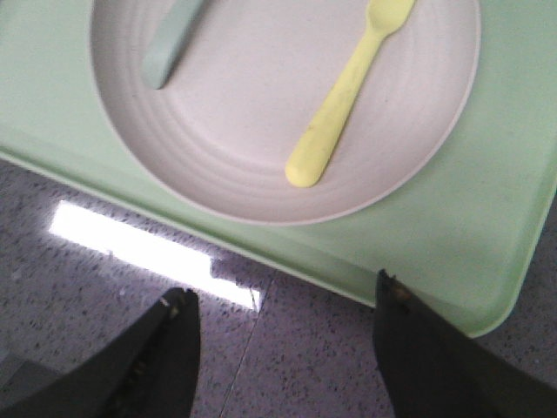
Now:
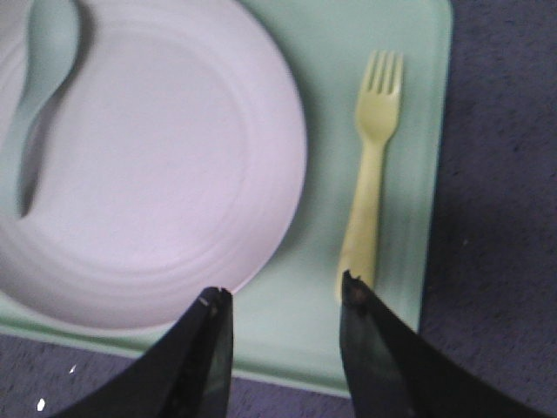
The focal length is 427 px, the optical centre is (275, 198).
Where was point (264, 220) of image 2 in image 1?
[374, 159]
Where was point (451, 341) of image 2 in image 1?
[531, 310]
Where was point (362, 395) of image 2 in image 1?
on the gripper
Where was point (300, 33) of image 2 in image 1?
out of view
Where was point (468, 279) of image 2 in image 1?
out of view
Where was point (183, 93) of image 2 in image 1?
[314, 18]
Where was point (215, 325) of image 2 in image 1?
on the gripper
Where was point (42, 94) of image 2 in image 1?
out of view
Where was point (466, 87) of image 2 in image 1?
out of view
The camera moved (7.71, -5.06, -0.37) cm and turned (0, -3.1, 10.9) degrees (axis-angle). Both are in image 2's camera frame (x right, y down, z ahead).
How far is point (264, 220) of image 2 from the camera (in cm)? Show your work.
Same point in image 1: (374, 159)
Lens distortion: small
Corrected for the turn = (374, 159) rotated by (0, 3.1, -10.9) degrees = (389, 138)
Shift in x = 389 − 264 = 125 px
Pixels from centre = 389 − 275 = 114 px
Depth = (focal length × move right − pixels from centre × move ahead) ÷ shift = (427 × 7.71 − 114 × (-0.37)) ÷ 125 = (3292.17 − (-42.18)) ÷ 125 = 3334.35 ÷ 125 = 26.7 cm
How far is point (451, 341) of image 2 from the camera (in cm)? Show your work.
Same point in image 1: (531, 310)
Lens distortion: small
Corrected for the turn = (531, 310) rotated by (0, 3.1, -10.9) degrees = (581, 260)
Shift in x = 581 − 451 = 130 px
Pixels from centre = 581 − 275 = 306 px
Depth = (focal length × move right − pixels from centre × move ahead) ÷ shift = (427 × 7.71 − 306 × (-0.37)) ÷ 130 = (3292.17 − (-113.22)) ÷ 130 = 3405.39 ÷ 130 = 26.2 cm
